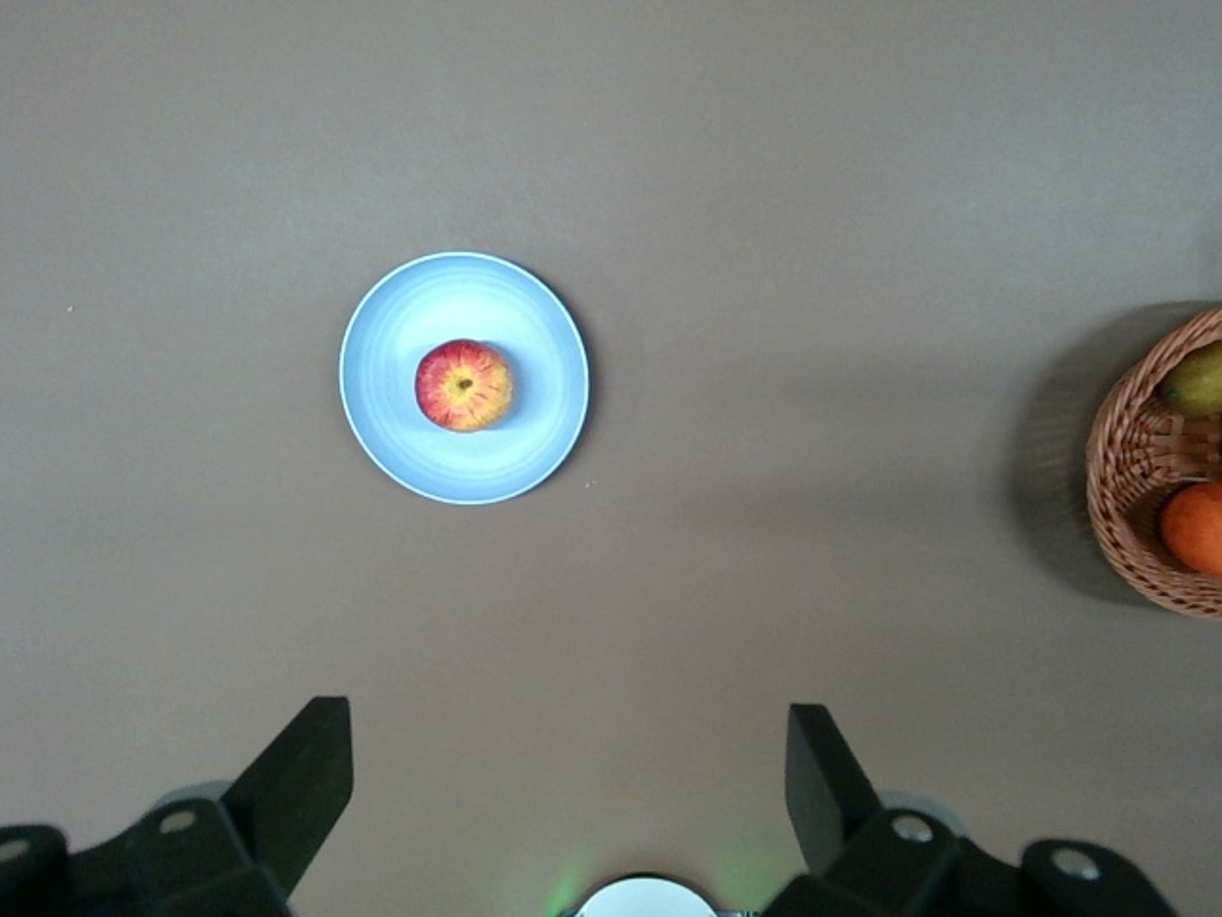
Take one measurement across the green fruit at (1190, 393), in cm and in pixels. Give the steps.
Actual span ≈ 4.4 cm
Edge pixels: (1190, 354), (1190, 415)
Span in pixels = 415 - 354 = 61 px
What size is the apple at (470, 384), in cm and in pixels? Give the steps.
Actual span ≈ 7.0 cm
Edge pixels: (415, 384), (512, 384)
Span in pixels = 512 - 415 = 97 px
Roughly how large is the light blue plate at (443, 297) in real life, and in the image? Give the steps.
Actual span ≈ 19.8 cm
Edge pixels: (464, 253), (464, 503)
Span in pixels = 503 - 253 = 250 px
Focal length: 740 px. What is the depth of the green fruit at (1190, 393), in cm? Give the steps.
Distance from the camera = focal length × actual span / span in pixels = 740 × 4.4 / 61 = 53.4 cm
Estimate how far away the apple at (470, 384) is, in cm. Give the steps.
Distance from the camera = focal length × actual span / span in pixels = 740 × 7.0 / 97 = 53.4 cm
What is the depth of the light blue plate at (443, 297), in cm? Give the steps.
Distance from the camera = focal length × actual span / span in pixels = 740 × 19.8 / 250 = 58.6 cm
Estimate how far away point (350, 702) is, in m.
0.680
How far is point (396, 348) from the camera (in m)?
0.597
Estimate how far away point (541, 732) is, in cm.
67.6
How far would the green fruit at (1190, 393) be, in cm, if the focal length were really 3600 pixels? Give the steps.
Distance from the camera = focal length × actual span / span in pixels = 3600 × 4.4 / 61 = 259.7 cm
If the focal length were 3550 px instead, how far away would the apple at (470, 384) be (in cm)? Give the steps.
Distance from the camera = focal length × actual span / span in pixels = 3550 × 7.0 / 97 = 256.2 cm
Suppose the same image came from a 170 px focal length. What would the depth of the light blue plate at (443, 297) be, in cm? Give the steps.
Distance from the camera = focal length × actual span / span in pixels = 170 × 19.8 / 250 = 13.5 cm
